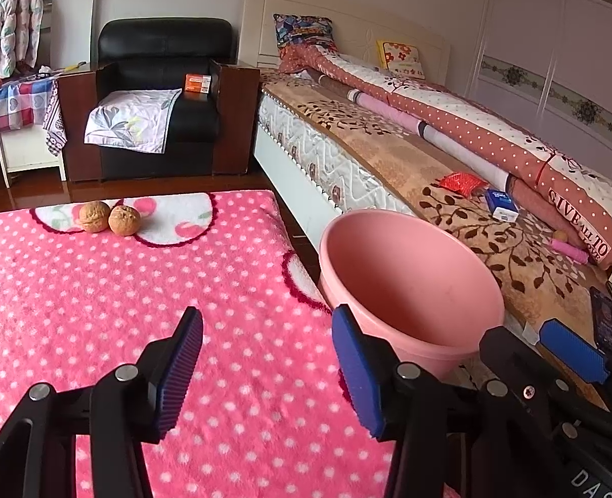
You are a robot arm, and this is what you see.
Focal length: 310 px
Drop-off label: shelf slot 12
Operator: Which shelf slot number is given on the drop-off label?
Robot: The label gives shelf slot 12.
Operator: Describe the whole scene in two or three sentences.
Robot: A gripper with dark arms and blue inner pads is held over a polka-dot cloth, where two walnuts rest near the far edge. To the right are a large plastic tub and a bed with a patterned cover, a long rolled-up quilt and a few small items on it. An armchair with a floral cloth on its seat stands at the back of the room.
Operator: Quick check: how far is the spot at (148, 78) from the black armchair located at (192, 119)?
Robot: Around 0.49 m.
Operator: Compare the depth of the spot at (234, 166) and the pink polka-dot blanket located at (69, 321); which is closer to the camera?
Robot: The pink polka-dot blanket located at (69, 321).
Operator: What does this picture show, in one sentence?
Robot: A robot gripper reaches over a surface covered with a spotted cloth in a bedroom, with two walnuts lying on the cloth.
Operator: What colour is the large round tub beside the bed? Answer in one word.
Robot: Pink
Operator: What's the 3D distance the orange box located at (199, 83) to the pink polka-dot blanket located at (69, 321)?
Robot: The distance is about 1.56 m.
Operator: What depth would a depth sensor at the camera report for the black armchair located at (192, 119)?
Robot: That's 1.21 m.
